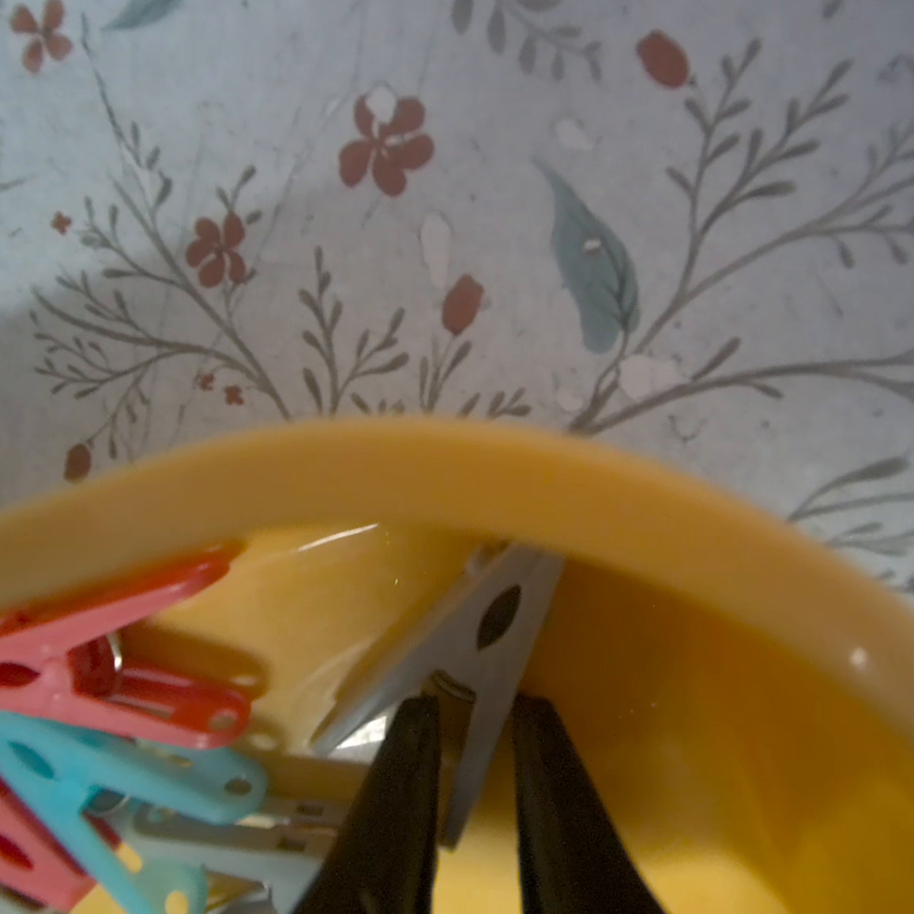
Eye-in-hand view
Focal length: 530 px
If the blue clothespin located at (62, 764) were nudged slightly rightward in the image, would it get farther sideways from the grey clothespin located at (467, 645)?
=> no
If a person described the blue clothespin located at (62, 764) as being to the left of the grey clothespin located at (467, 645) here, did they make an error?
=> no
